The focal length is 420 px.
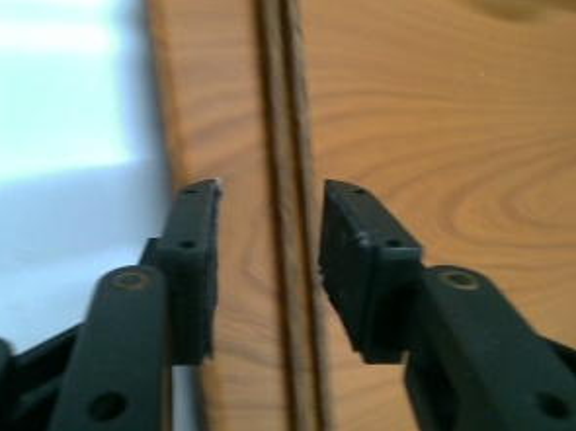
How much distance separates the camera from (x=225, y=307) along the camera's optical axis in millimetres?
138

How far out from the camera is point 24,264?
11.1 centimetres

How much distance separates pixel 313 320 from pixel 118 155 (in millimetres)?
88

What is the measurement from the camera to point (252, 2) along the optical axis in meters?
0.16

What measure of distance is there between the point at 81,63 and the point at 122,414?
0.377 feet

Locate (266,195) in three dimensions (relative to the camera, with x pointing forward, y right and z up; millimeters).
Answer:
(152, -8, 7)

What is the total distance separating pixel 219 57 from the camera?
0.15 m

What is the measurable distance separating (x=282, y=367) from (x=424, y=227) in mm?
86

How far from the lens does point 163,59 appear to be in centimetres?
13.3

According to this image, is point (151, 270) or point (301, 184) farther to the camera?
point (301, 184)

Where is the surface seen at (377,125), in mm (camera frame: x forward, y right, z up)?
(181, 37, 37)

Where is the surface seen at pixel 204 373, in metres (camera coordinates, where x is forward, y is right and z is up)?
(0.128, -0.026, -0.049)

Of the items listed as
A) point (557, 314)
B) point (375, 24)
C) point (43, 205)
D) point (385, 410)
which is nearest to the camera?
point (43, 205)

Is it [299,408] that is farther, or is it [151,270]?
[299,408]

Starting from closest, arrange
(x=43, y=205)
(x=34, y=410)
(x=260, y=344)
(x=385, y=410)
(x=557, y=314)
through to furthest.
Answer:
(x=34, y=410) < (x=43, y=205) < (x=260, y=344) < (x=385, y=410) < (x=557, y=314)

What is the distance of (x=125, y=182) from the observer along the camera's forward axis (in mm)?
128

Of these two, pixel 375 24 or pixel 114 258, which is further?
pixel 375 24

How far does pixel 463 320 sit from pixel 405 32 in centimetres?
16.4

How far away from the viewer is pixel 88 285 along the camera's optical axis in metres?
0.12

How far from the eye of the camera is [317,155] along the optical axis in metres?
0.17

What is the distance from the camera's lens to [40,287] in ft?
0.37

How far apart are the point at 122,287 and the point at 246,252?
0.08 metres

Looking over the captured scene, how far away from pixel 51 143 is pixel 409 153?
139 millimetres
